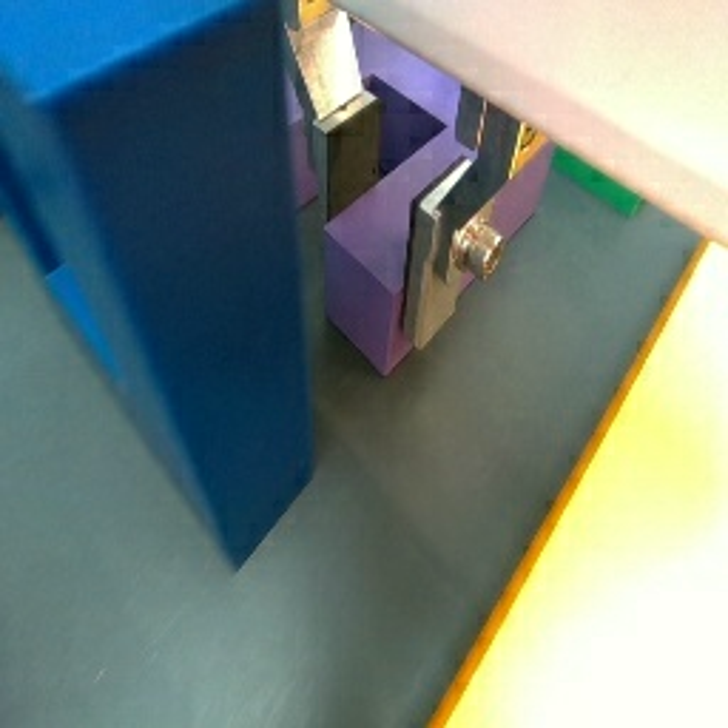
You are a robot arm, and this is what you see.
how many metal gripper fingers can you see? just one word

two

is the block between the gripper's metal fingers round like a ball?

no, it's angular with flat sides and sharp corners.

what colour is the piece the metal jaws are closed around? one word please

purple

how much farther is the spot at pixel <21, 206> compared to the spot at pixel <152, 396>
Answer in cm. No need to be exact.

Measured from the camera, the spot at pixel <21, 206> sits behind the spot at pixel <152, 396> by 3 cm.

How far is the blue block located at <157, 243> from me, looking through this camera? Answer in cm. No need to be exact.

Measured from the camera, the blue block located at <157, 243> is 6 cm away.

